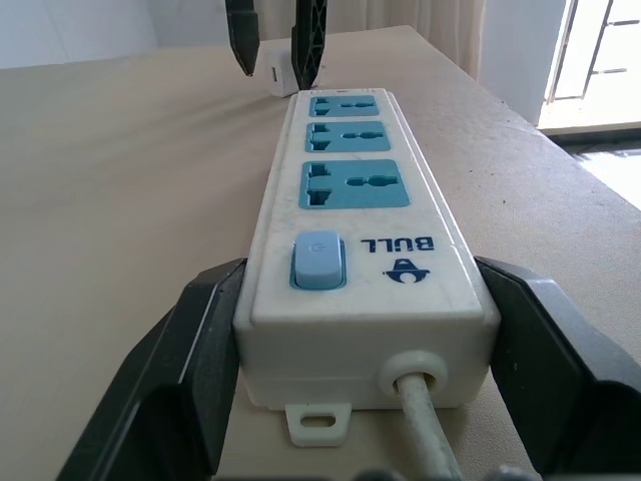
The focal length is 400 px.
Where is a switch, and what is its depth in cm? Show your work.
Pixel: (316, 248)
Edge pixels: (294, 260), (342, 260)
Size in the image = 342 − 294 = 48 px
Actual size ≈ 1.0 cm
Distance from the camera = focal length × actual size / size in the image = 400 × 1.0 / 48 = 8.3 cm
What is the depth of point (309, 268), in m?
0.086
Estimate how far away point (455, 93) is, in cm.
31.9
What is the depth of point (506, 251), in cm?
15.1
